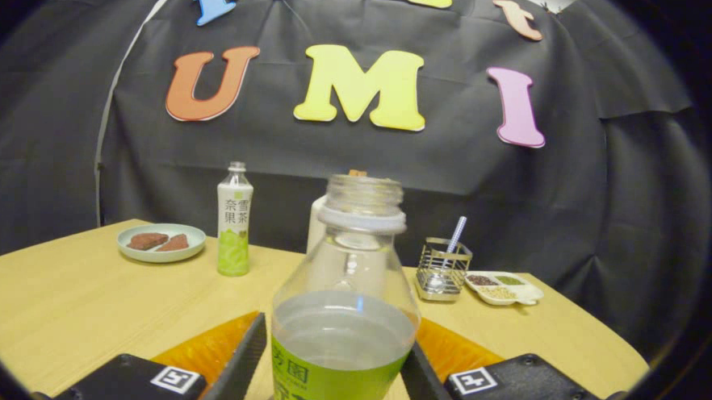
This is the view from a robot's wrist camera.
<question>I'm wondering how far the upright bottle located at <337, 343> is from the spot at pixel <121, 202>. A rough figure will do. Write numbers in words.</question>
<answer>one thousand twenty-eight millimetres</answer>
<question>Which is nearer in depth, the spot at pixel <440, 294> or the upright bottle located at <337, 343>?</question>
<answer>the upright bottle located at <337, 343></answer>
<question>What's the depth to the spot at pixel <322, 276>? A rough figure will do. Write numbers in words.</question>
<answer>ninety-eight millimetres</answer>
